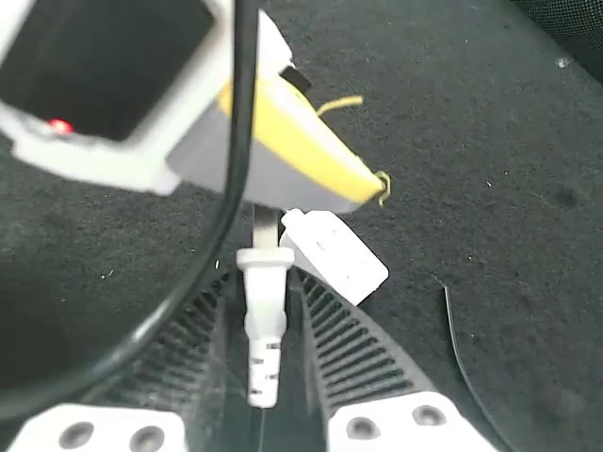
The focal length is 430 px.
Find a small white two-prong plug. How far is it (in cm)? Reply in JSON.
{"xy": [264, 324], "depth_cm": 12.0}
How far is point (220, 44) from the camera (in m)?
0.078
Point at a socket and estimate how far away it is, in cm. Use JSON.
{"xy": [336, 254], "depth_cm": 20.0}
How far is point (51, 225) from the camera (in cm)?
19.3
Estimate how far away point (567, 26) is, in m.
0.401
